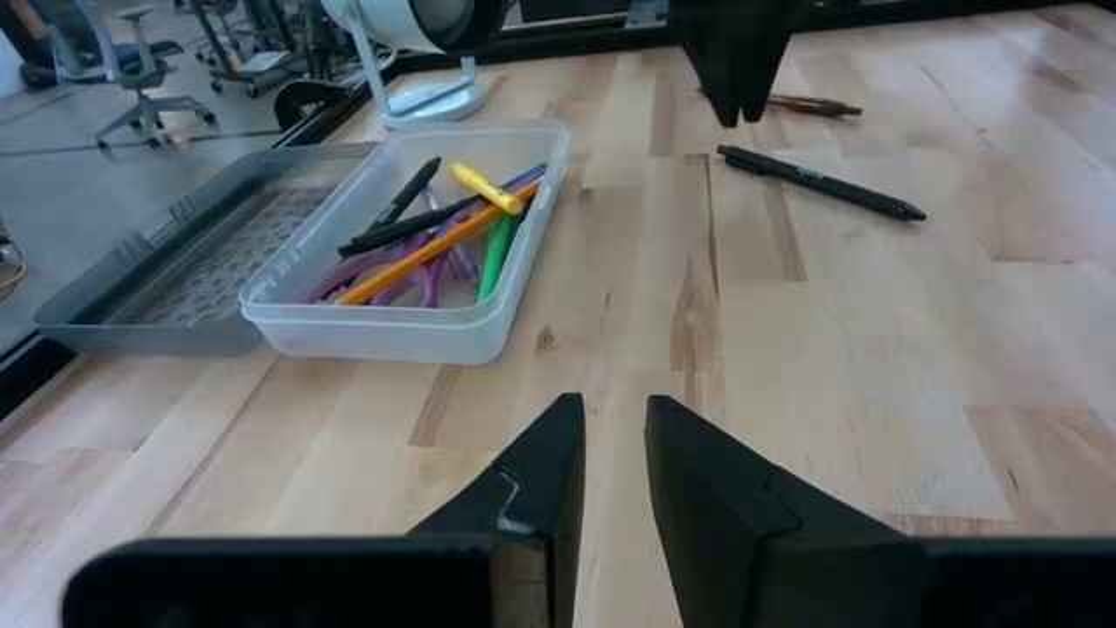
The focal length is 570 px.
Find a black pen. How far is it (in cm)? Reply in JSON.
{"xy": [745, 159], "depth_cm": 37.7}
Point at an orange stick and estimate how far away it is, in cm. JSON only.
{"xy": [462, 229], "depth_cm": 31.9}
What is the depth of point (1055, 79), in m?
0.416
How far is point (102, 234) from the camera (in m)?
2.328
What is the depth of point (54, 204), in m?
2.634
